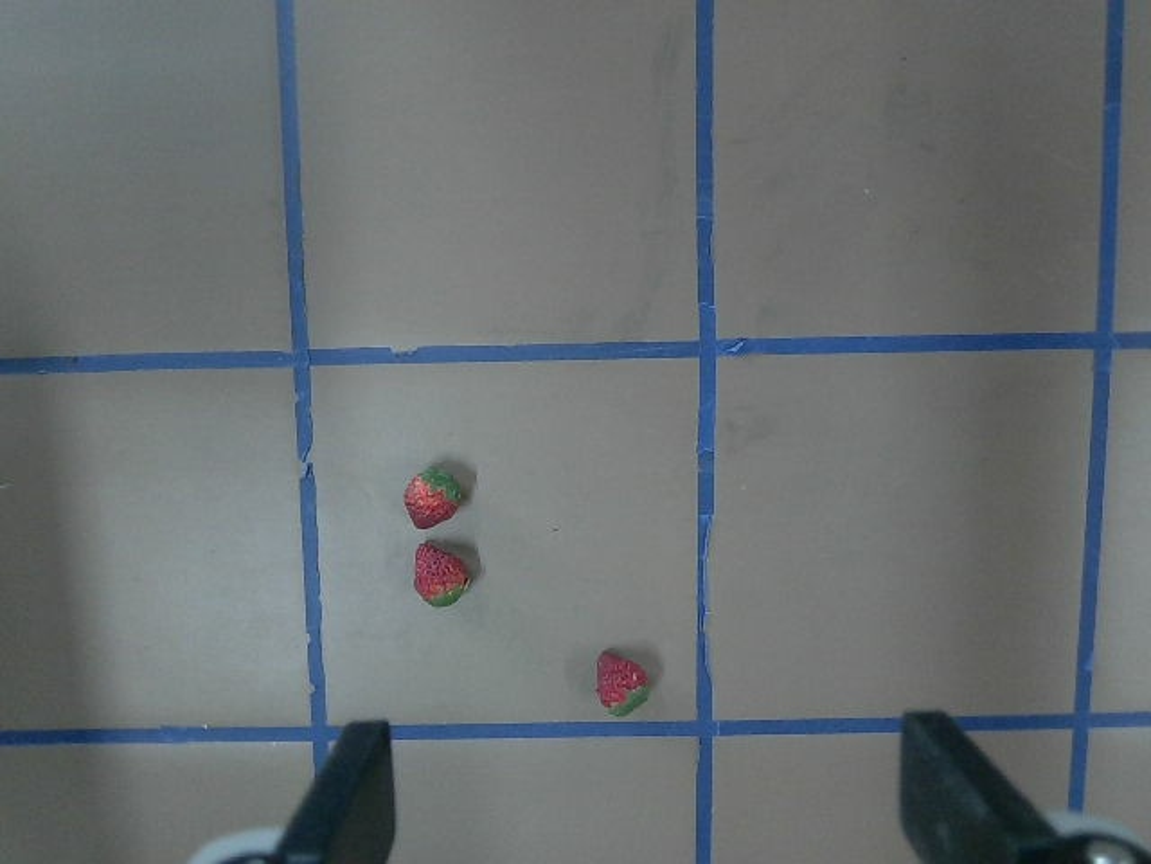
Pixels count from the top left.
| width of the strawberry seen at <621, 679> in scene (millimeters) | 30 |
